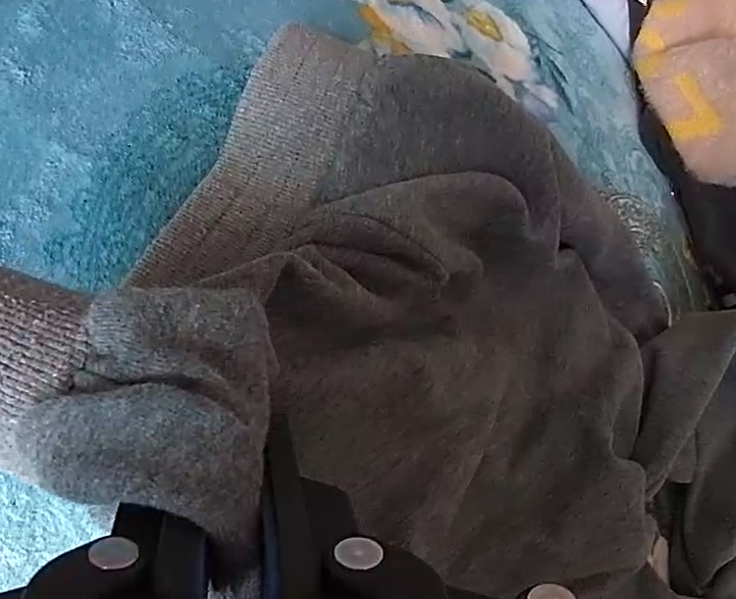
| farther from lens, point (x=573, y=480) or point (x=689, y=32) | point (x=689, y=32) |
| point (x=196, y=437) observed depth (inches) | 3.7 |
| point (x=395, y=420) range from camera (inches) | 8.6 |
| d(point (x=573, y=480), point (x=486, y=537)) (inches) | 2.1 |
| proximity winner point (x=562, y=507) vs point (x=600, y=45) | point (x=562, y=507) |
